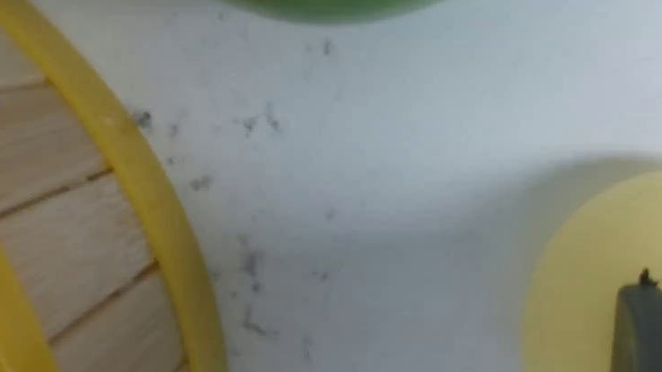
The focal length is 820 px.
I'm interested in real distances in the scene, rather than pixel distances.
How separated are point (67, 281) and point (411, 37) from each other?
71 mm

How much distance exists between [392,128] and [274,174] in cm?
2.4

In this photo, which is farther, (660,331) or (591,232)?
(591,232)

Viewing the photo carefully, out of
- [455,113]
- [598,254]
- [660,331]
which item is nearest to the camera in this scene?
[660,331]

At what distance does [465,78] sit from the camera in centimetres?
14.7

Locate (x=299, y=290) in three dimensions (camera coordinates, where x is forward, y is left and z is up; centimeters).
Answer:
(16.0, 0.6, -2.0)

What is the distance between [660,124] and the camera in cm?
14.2

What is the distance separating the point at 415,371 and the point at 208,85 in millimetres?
67

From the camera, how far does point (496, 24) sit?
0.14 m

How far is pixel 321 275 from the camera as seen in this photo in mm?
159

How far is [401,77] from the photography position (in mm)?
149

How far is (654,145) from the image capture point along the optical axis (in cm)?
14.3

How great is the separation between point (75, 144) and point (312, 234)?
0.04 m

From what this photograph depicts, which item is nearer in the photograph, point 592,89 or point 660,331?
point 660,331

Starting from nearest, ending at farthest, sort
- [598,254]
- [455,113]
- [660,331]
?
1. [660,331]
2. [598,254]
3. [455,113]

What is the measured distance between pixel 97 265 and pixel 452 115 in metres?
0.07

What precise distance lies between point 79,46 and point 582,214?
0.320 ft

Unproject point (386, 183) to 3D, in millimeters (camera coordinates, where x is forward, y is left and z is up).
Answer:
(153, -10, 0)

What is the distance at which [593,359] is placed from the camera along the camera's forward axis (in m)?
0.13

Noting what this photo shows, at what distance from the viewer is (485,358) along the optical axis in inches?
6.13

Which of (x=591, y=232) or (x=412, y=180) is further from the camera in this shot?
(x=412, y=180)

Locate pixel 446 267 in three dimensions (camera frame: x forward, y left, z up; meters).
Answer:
(0.154, -0.022, -0.015)

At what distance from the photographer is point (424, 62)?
14.8 cm
